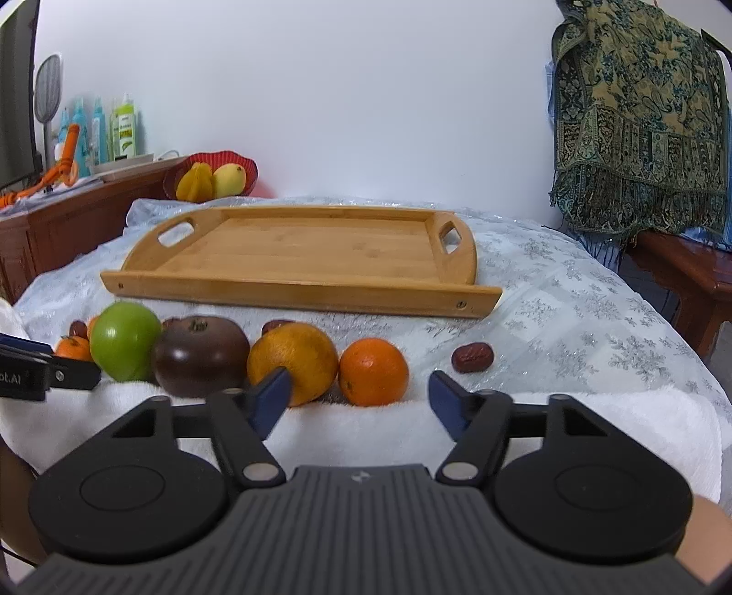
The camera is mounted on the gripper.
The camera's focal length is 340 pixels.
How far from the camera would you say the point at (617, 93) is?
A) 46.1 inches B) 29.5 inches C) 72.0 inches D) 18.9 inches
D

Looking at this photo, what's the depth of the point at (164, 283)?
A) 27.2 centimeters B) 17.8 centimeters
A

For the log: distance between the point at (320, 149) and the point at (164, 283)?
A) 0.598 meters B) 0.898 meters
A

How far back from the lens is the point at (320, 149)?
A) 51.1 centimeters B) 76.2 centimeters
B

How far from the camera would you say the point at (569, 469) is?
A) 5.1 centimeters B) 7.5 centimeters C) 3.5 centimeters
A

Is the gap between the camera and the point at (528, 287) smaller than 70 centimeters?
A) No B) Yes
B

